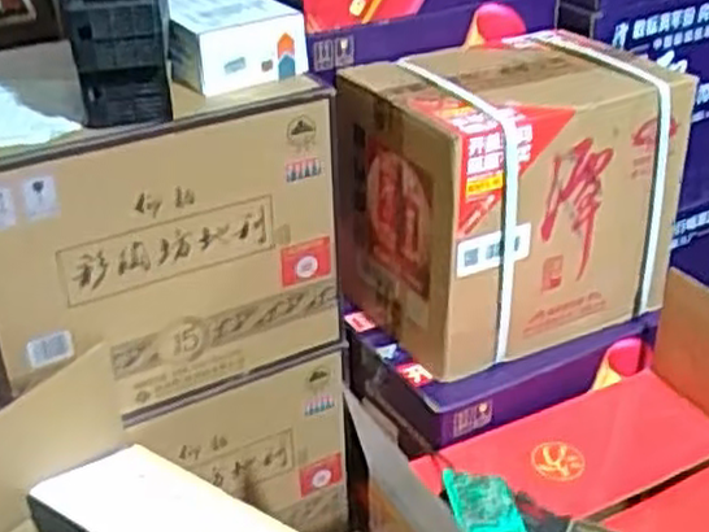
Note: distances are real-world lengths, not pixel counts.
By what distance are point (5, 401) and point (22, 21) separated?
499 mm

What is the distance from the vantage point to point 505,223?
0.935 m

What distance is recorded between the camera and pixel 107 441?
97.0 cm

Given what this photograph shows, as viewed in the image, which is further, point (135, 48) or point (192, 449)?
point (192, 449)

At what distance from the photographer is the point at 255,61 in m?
0.953

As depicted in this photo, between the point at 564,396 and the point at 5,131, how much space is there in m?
0.647

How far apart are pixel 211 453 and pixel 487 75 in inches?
20.79

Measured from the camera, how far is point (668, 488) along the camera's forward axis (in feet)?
3.120

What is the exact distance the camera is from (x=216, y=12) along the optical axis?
948mm

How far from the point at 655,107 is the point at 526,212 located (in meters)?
0.180

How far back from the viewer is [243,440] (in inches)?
42.53

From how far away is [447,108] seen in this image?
0.923 meters

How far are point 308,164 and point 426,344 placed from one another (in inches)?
9.46

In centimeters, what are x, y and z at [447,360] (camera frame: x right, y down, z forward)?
(10.3, 10.5, 103.2)

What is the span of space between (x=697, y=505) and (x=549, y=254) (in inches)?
11.60

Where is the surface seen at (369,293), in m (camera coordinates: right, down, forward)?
(0.018, 0.034, 1.127)

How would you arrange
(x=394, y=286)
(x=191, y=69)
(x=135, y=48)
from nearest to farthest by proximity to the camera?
(x=135, y=48) → (x=191, y=69) → (x=394, y=286)

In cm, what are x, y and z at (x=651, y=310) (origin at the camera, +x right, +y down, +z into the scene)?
(35.5, 5.4, 110.8)

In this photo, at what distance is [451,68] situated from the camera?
41.17 inches

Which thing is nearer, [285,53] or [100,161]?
[100,161]

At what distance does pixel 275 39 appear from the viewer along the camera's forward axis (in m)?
0.943

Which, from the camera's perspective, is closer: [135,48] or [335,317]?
[135,48]

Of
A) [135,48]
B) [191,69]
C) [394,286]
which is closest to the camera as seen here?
[135,48]
